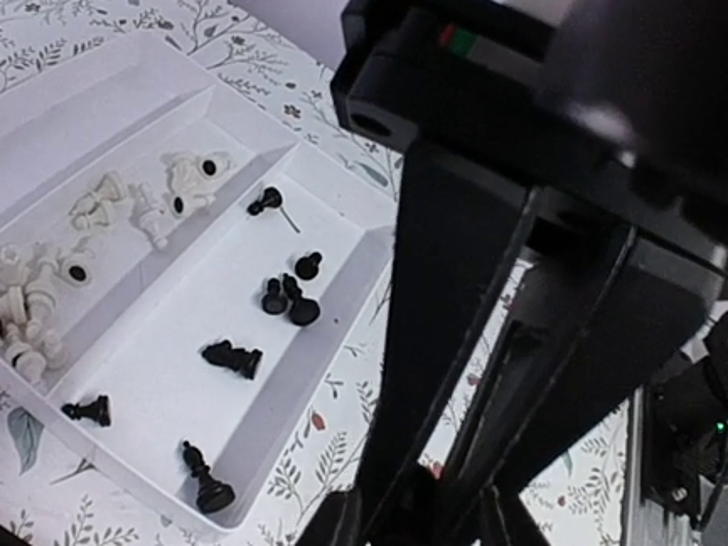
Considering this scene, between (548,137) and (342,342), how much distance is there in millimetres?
271

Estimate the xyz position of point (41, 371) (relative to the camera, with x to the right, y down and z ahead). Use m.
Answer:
(-0.157, 0.050, 0.249)

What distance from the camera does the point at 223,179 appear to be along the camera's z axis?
15.48 inches

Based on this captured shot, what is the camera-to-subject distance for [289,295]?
14.10 inches

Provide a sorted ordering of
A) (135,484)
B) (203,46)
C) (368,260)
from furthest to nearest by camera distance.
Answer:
(203,46) → (368,260) → (135,484)

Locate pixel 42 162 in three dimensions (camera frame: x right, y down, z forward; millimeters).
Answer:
(-209, -66, 329)

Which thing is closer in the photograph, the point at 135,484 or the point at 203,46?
the point at 135,484

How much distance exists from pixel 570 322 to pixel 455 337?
0.019m

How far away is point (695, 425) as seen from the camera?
427 millimetres

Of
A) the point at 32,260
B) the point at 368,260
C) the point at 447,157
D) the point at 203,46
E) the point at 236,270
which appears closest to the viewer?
the point at 447,157

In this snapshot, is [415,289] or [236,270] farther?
[236,270]

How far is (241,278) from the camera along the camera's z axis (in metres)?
0.354

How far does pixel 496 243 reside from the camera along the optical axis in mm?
87

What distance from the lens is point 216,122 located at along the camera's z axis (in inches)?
16.52

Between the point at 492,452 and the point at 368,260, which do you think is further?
the point at 368,260

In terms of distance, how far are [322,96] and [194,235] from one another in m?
0.232

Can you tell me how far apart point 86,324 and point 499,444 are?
255 millimetres

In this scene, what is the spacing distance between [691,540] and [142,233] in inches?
18.63

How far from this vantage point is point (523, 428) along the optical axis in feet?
0.305

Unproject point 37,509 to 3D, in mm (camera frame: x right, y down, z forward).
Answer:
(-150, 110, 222)

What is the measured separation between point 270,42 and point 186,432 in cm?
40.7

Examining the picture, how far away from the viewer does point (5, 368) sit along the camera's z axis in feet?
0.725

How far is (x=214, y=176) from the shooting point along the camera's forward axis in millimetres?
391
